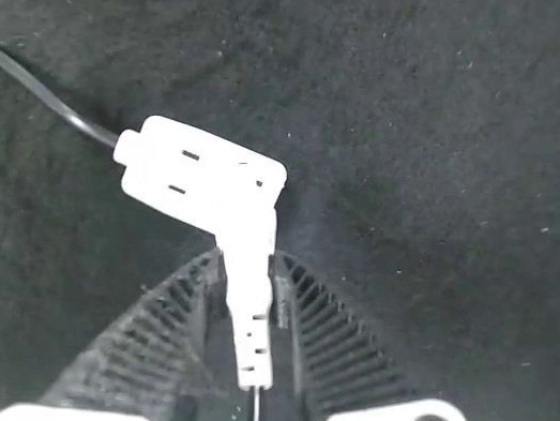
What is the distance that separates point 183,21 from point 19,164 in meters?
0.08

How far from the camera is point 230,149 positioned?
15.1 centimetres

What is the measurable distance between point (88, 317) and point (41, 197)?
0.05 m

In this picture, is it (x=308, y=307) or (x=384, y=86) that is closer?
(x=308, y=307)

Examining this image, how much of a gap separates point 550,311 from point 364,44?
0.374ft

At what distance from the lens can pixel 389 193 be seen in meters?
0.17

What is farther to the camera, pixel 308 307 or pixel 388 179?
pixel 388 179

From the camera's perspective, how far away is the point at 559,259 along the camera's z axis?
17.2 cm

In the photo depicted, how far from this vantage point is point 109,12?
6.82 inches

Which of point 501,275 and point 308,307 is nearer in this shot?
point 308,307

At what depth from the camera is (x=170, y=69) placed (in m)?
0.17

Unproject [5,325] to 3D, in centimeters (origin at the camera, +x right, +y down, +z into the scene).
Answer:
(-9.9, 4.1, 17.6)

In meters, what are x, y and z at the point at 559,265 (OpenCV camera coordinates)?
(0.098, 0.019, 0.172)

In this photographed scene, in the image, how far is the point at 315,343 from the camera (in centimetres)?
9.6

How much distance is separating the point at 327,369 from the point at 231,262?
42 millimetres

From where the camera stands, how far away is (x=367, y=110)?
17.2cm

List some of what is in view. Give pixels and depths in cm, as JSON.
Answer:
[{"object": "white plug", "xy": [250, 328], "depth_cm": 11.9}, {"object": "outlet socket", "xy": [201, 173], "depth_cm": 15.1}]

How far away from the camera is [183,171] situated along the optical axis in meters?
0.15
